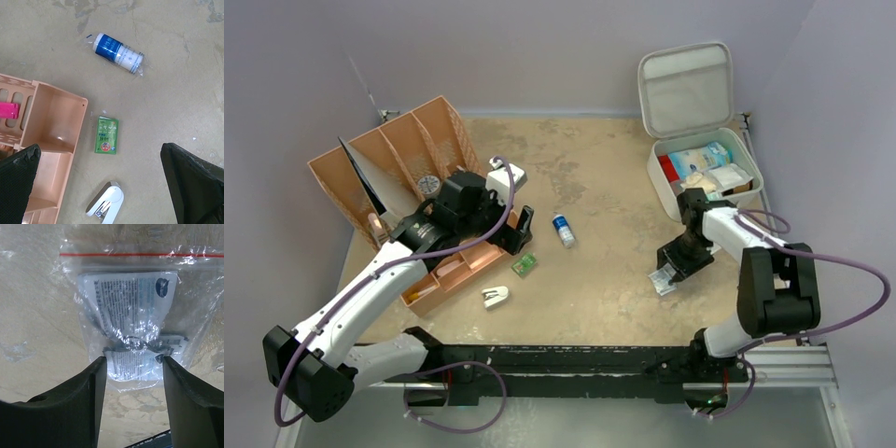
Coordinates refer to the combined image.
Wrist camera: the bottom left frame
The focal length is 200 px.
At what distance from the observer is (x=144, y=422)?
0.300 metres

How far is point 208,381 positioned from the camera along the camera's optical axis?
0.193 meters

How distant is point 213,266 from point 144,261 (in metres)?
0.036

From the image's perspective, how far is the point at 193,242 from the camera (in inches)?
3.64

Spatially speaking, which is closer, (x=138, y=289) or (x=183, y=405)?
(x=183, y=405)

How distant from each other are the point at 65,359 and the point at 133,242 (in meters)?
0.113

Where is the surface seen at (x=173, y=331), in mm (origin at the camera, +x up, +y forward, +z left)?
(3, 139, -44)

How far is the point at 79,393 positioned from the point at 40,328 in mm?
79

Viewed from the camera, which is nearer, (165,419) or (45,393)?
(45,393)

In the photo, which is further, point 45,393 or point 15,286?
point 15,286

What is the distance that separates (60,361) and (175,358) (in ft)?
0.315

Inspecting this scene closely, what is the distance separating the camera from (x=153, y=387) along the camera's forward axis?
20.7cm

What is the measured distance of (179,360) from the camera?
159 millimetres

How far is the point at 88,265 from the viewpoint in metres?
0.106

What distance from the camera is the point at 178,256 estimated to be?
98 mm

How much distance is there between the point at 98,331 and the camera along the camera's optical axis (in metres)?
0.141

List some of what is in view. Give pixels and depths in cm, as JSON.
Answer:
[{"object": "table", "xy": [5, 294], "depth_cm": 12.6}]

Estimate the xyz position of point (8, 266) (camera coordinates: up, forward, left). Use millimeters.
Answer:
(36, 112, 53)
